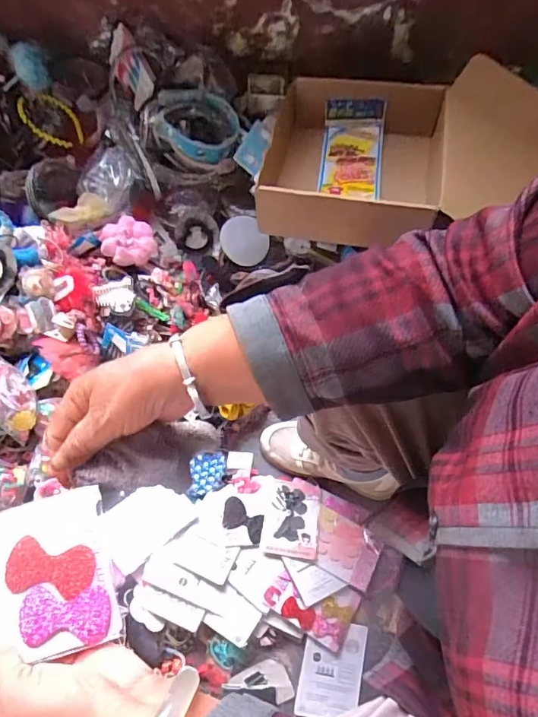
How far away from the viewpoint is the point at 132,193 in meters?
1.02

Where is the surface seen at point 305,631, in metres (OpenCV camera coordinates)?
(0.057, 0.423, 0.656)

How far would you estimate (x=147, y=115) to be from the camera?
1000 millimetres

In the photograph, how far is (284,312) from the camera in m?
0.33

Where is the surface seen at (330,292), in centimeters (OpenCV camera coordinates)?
(4.1, -3.9, 33.1)

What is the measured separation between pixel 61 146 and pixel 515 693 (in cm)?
122.9

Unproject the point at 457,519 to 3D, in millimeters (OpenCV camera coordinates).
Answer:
(106, 93, 254)

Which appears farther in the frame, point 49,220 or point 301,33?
point 301,33

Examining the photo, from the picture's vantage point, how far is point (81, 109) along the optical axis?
1.17 metres

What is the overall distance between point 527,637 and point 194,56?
1159 mm

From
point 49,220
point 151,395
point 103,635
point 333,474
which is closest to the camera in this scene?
point 103,635

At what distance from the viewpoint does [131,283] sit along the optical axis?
0.91m

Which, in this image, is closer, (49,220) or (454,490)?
(454,490)

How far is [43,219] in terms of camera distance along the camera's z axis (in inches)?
38.61

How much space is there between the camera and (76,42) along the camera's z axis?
126.7 cm

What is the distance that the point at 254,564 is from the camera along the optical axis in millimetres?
685

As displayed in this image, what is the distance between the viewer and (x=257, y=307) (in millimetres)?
334

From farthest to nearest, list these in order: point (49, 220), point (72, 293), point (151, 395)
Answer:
1. point (49, 220)
2. point (72, 293)
3. point (151, 395)

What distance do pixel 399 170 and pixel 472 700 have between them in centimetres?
94.4

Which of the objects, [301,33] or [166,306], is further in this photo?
[301,33]

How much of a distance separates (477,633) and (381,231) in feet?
2.11

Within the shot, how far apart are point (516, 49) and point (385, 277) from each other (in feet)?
3.52

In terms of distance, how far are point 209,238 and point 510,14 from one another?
2.663ft
